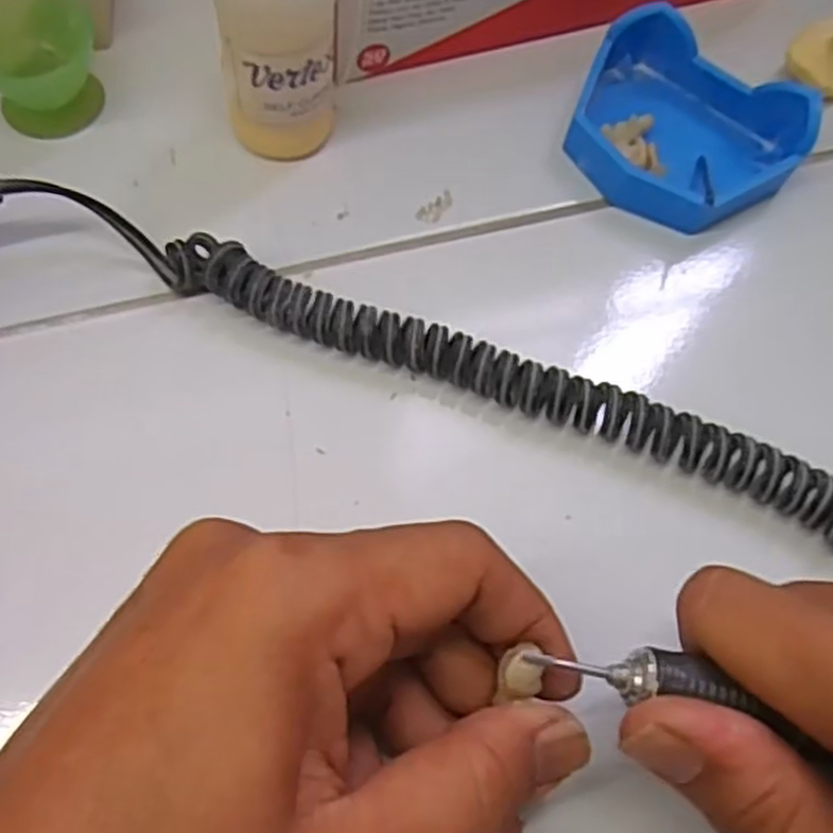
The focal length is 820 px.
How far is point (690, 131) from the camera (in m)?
0.275
